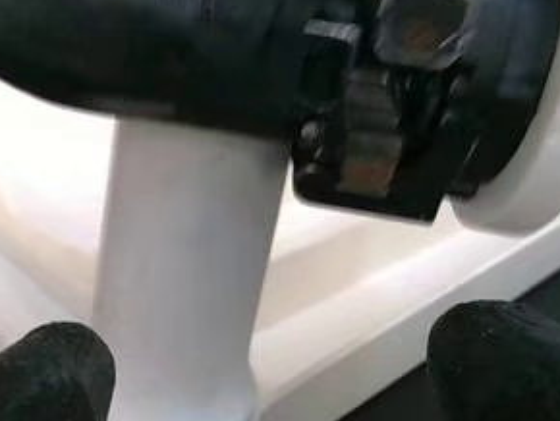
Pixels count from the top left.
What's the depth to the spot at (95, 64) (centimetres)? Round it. 11 cm
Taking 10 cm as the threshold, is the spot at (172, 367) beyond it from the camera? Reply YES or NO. YES
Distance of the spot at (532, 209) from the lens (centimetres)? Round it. 12 cm
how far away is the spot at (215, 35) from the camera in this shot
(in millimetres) 108 mm
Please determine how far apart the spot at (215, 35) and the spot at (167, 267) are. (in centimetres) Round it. 5 cm
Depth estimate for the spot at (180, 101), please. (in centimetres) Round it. 11 cm
